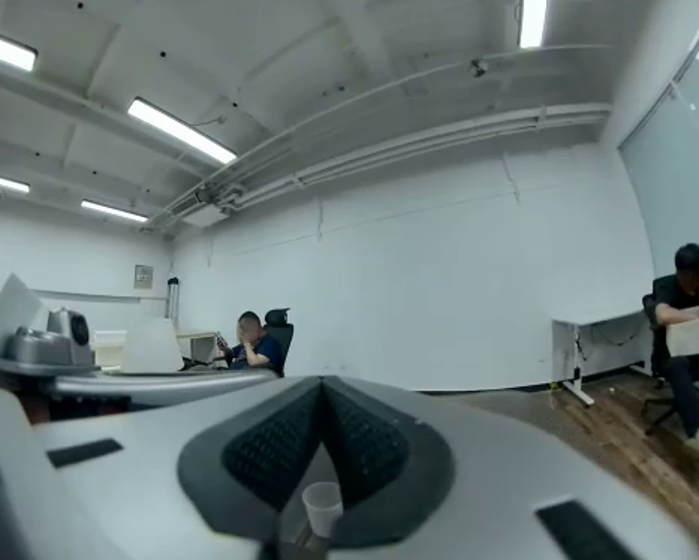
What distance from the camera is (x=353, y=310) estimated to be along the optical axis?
276.2 centimetres

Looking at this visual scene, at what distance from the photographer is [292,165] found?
10.192ft

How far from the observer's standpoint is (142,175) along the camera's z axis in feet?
8.749

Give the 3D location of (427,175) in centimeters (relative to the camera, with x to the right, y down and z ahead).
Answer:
(97.3, -125.5, 254.8)

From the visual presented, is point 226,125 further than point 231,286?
No

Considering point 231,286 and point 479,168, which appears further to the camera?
point 231,286

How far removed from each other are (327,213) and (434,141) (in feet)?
5.369

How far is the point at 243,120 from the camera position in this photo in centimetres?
241.4

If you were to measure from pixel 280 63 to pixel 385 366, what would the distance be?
367.6 centimetres

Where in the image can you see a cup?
[324,508]

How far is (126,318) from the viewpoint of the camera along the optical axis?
3.444 meters

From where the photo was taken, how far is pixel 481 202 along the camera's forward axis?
7.487ft

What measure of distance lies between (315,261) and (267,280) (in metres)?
0.892

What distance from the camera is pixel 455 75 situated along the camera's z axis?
1.920 m

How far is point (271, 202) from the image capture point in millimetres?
3456

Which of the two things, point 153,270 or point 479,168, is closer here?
point 479,168

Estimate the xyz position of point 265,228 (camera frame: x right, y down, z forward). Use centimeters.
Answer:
(-136.4, -84.4, 344.6)

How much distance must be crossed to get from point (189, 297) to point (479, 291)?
5.207m
